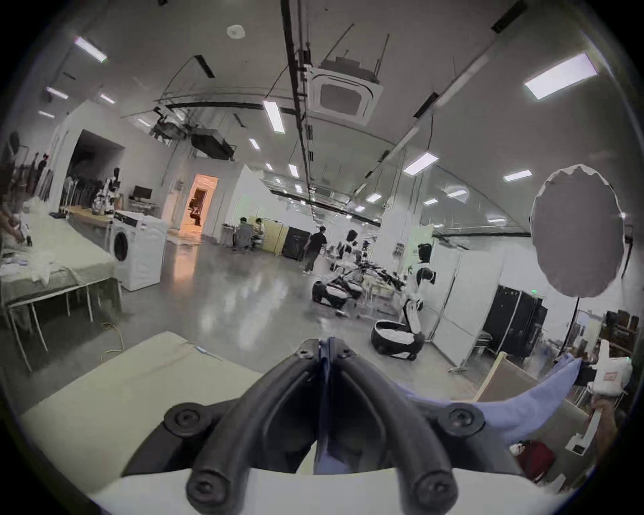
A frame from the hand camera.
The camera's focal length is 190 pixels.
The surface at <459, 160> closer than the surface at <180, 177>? yes
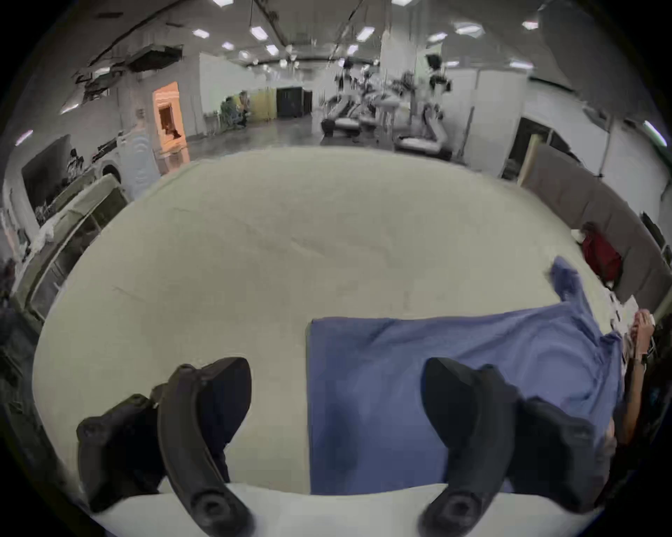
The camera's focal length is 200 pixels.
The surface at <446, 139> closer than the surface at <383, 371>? no
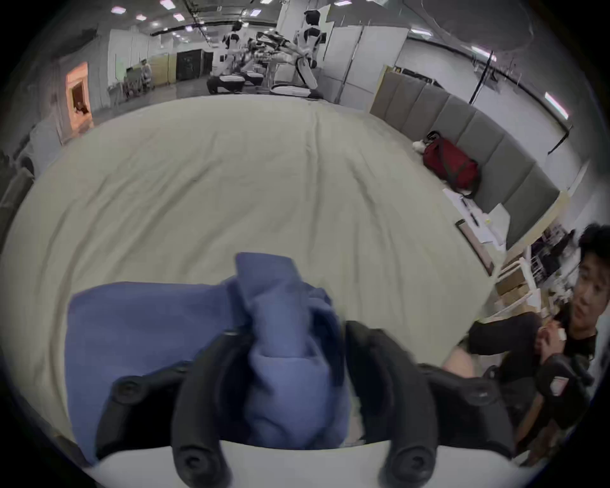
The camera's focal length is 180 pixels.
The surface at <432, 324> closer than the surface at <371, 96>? yes
